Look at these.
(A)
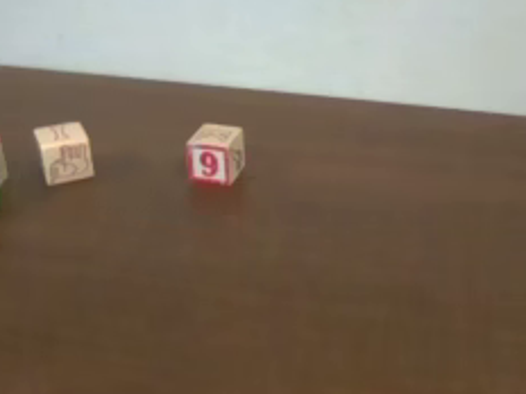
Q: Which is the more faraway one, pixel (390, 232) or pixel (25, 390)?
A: pixel (390, 232)
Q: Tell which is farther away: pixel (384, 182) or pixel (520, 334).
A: pixel (384, 182)
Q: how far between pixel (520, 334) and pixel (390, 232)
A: 4.4 inches
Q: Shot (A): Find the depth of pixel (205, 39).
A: 25.2 inches
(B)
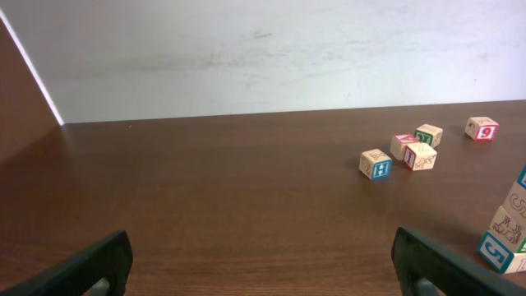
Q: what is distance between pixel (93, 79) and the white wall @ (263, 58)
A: 15.5 inches
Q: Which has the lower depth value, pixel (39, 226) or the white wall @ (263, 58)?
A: pixel (39, 226)
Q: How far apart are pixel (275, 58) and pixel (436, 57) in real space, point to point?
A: 13.0 inches
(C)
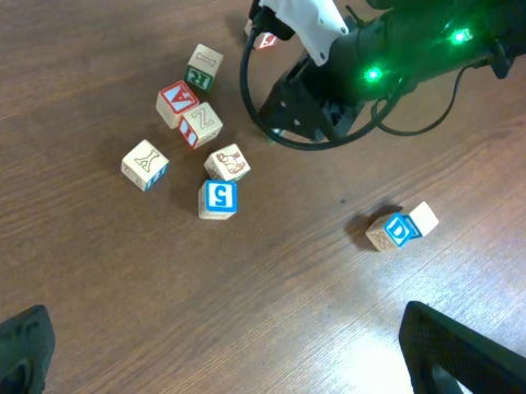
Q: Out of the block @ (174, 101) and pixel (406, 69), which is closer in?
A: pixel (406, 69)
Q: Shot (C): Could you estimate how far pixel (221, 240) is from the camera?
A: 13.7 inches
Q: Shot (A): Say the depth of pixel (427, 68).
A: 23.6 inches
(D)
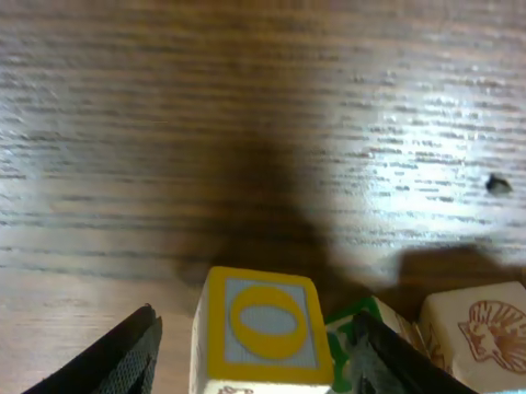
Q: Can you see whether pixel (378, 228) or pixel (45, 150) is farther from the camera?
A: pixel (378, 228)
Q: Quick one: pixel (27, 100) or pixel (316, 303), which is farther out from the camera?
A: pixel (316, 303)
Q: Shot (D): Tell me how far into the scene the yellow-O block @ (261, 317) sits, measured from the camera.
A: 3.3 inches
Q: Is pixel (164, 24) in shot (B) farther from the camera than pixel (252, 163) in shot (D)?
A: yes
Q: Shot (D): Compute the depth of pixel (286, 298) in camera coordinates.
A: 3.5 inches
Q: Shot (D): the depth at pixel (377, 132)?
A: 2.8 inches
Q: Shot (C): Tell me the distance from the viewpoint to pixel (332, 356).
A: 14.1 inches
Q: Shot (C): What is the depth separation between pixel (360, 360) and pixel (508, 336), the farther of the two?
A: 3.2 inches
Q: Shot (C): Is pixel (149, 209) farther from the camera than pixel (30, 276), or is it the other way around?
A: pixel (149, 209)
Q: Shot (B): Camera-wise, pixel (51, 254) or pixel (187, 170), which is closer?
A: pixel (51, 254)
